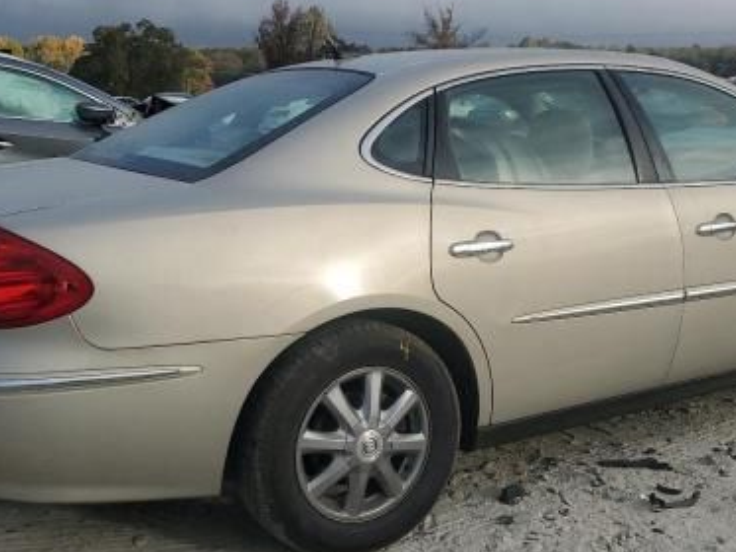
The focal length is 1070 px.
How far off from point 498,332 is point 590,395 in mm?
549

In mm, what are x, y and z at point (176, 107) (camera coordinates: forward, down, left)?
(4276, -662, 749)

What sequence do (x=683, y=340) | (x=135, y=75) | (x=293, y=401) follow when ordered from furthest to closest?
(x=135, y=75) → (x=683, y=340) → (x=293, y=401)

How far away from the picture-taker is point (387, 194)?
10.8 ft

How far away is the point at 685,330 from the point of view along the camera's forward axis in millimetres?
3856

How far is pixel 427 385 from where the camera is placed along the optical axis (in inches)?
130

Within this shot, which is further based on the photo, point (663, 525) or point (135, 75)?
point (135, 75)

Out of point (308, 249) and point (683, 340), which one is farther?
point (683, 340)

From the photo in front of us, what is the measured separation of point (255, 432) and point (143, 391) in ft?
1.12

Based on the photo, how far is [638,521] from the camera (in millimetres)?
3475

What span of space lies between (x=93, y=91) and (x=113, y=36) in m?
20.4

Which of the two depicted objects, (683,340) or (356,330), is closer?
(356,330)

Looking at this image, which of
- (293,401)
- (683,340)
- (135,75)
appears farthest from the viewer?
(135,75)

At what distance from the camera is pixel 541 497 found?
3.69 meters

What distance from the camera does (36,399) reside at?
9.34 ft

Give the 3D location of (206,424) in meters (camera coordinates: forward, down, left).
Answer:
(3.01, 0.41, 0.45)

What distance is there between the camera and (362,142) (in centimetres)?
336

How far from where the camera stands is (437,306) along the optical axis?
128 inches

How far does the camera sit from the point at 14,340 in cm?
288

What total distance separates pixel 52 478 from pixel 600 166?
6.84 ft

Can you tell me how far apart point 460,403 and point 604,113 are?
121 centimetres

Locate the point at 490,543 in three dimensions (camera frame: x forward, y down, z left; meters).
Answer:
(3.36, 0.84, -0.39)

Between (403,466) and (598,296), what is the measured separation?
0.90m
